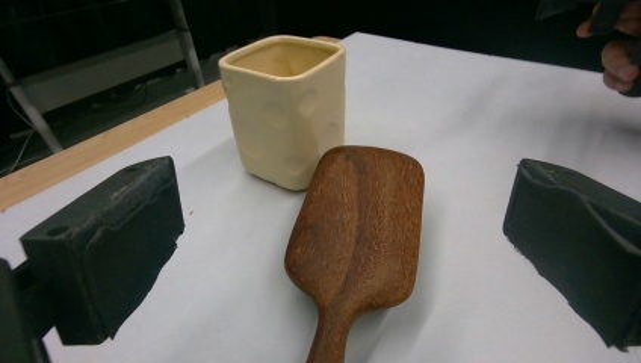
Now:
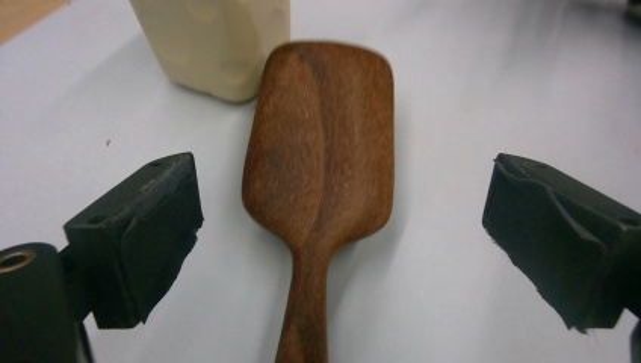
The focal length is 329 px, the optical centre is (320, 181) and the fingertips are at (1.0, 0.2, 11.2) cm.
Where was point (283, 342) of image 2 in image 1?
out of view
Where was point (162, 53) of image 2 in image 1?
[244, 150]
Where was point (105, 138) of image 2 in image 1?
[189, 209]
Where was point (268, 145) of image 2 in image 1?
[311, 221]
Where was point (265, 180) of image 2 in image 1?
[305, 247]
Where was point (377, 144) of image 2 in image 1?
[403, 228]
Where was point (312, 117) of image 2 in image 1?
[350, 201]
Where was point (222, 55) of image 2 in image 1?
[287, 153]
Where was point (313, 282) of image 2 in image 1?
[333, 339]
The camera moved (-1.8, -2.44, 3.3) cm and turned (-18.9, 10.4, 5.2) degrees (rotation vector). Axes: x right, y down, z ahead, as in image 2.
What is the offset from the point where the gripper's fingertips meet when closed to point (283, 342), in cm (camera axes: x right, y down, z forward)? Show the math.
Same point in image 1: out of view, so can't triangulate
Depth by eye ≈ 14.6 cm
Right of the camera = (x − centre x) × depth ÷ focal length = (283 − 320) × 14.6 ÷ 329 = -1.6 cm
Down from the camera = (y − centre y) × depth ÷ focal length = (342 − 181) × 14.6 ÷ 329 = 7.1 cm
From the fingertips = (right, down, depth) − fingertips = (-1.6, 7.1, 14.6) − (1.0, 0.2, 11.2) = (-2.6, 6.9, 3.4) cm
Between the fingers? no
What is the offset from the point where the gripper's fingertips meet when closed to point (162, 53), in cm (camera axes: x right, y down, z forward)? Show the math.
Same point in image 1: (244, 150)
Lens distortion: small
Without the rotation = (244, 150) rotated by (18.9, -10.4, -5.2) degrees = (158, 38)
Parallax in y = 38 − 53 = -15 px
Pixels from centre = 38 − 181 = -143 px
Depth = (focal length × move down − pixels from centre × move ahead) ÷ parallax = (329 × (-2.44) − (-143) × 3.3) ÷ (-15) = (-802.76 − (-471.9)) ÷ (-15) = -330.86 ÷ (-15) = 22.1 cm
Right of the camera = (x − centre x) × depth ÷ focal length = (162 − 320) × 22.1 ÷ 329 = -10.6 cm
Down from the camera = (y − centre y) × depth ÷ focal length = (53 − 181) × 22.1 ÷ 329 = -8.6 cm
From the fingertips = (right, down, depth) − fingertips = (-10.6, -8.6, 22.1) − (1.0, 0.2, 11.2) = (-11.6, -8.8, 10.9) cm
Between the fingers? no
